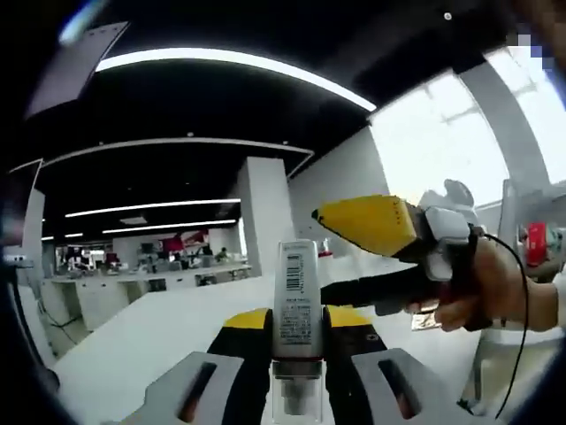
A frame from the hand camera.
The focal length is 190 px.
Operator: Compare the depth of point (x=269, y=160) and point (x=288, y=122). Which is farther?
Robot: point (x=269, y=160)
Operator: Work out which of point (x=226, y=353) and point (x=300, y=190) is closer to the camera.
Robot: point (x=226, y=353)
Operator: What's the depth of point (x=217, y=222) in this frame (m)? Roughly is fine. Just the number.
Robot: 5.0
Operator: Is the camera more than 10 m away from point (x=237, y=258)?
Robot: No.
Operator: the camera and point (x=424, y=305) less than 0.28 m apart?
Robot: Yes.
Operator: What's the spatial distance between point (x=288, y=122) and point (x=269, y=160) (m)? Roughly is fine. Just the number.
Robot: 0.9
